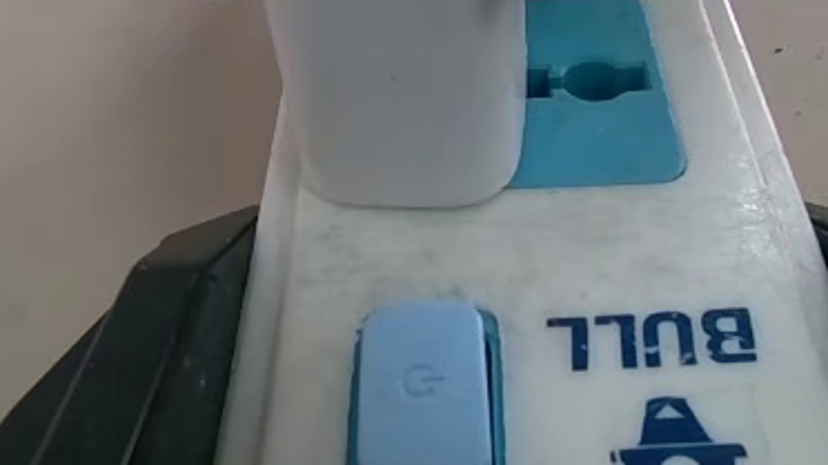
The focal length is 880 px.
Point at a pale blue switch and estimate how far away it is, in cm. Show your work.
Location: (424, 383)
Edge pixels: (357, 407), (490, 407)
Size in the image = 490 − 357 = 133 px
True size ≈ 1.1 cm
Depth = focal length × true size / size in the image = 880 × 1.1 / 133 = 7.3 cm
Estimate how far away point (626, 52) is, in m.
0.107
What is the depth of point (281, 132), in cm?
10.5
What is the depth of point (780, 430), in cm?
7.5
